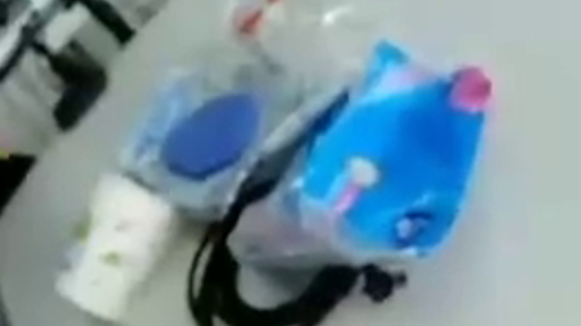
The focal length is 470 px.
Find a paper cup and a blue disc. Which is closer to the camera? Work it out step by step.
Paper cup: pixel (112, 246), depth ≈ 27.8 cm
Blue disc: pixel (208, 132), depth ≈ 33.1 cm
Depths: 27.8 < 33.1
Closer: paper cup
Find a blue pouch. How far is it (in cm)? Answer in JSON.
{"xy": [389, 168], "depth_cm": 20.8}
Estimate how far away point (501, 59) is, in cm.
23.3
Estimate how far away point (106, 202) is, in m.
0.278
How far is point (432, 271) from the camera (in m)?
0.198
